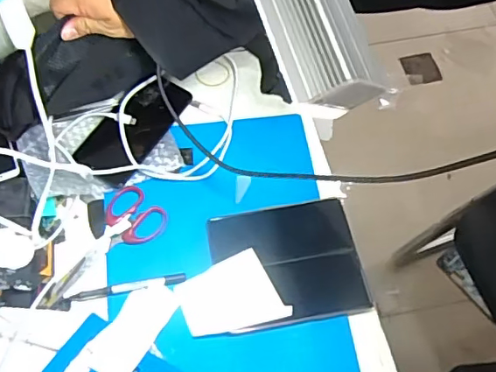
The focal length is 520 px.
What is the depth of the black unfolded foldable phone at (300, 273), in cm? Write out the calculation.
Edges: (213, 263), (353, 239)
Physical span across the view ≈ 15.6 cm
Span in pixels = √((353 - 213)² + (263 - 239)²) = 142 px
Depth = focal length × physical span / span in pixels = 520 × 15.6 / 142 = 57.1 cm
